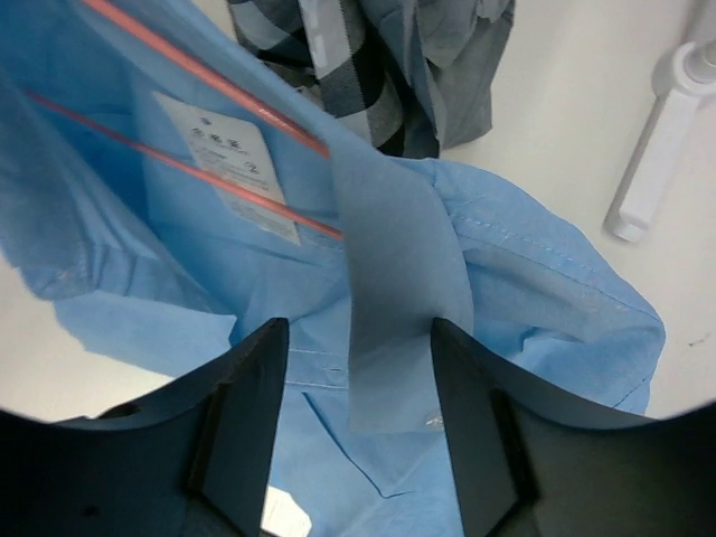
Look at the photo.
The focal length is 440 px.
Question: Does the white paper tag @ (284, 519) appear on the right-hand side relative to the gripper?
Answer: no

Question: What's the z-distance of the white paper tag @ (284, 519) from the camera, in millimetres?
Answer: 360

